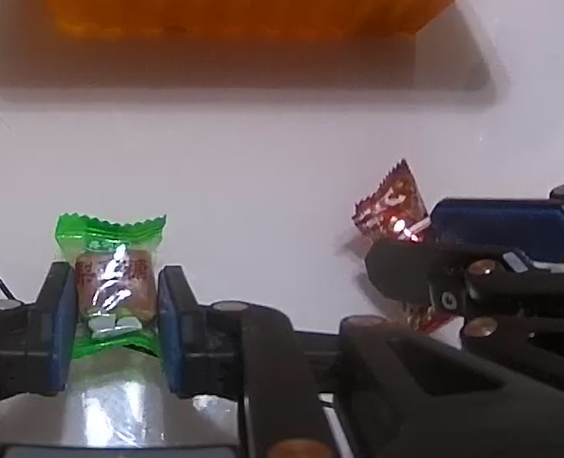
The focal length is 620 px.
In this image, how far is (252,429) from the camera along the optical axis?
0.238ft

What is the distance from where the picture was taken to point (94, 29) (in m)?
0.224

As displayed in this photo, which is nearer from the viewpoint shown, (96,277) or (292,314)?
(96,277)

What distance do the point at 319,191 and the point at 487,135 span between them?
83 millimetres

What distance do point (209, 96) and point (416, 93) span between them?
0.087m

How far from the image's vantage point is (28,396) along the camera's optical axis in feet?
0.526

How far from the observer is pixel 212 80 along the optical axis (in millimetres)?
228

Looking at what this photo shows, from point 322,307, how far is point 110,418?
0.238ft

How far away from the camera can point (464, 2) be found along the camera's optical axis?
28.9 cm

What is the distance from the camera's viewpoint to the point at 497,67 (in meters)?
0.270

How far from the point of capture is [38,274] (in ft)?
0.582

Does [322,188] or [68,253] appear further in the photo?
[322,188]

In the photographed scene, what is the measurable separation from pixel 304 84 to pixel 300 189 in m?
0.048

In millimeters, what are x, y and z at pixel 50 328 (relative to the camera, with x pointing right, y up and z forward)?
(-41, -19, 106)

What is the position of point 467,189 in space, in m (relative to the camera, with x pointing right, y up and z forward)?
(0.072, 0.013, 0.232)

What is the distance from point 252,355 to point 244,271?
0.104m

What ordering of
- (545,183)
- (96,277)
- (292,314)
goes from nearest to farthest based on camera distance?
1. (96,277)
2. (292,314)
3. (545,183)

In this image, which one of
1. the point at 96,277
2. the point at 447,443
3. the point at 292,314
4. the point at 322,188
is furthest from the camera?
the point at 322,188

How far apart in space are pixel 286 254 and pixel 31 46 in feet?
0.412

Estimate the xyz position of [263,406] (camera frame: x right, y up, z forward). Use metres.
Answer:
(-0.002, -0.023, 0.078)

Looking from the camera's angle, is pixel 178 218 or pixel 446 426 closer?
pixel 446 426

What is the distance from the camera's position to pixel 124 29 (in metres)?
0.227

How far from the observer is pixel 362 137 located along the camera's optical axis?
0.232m
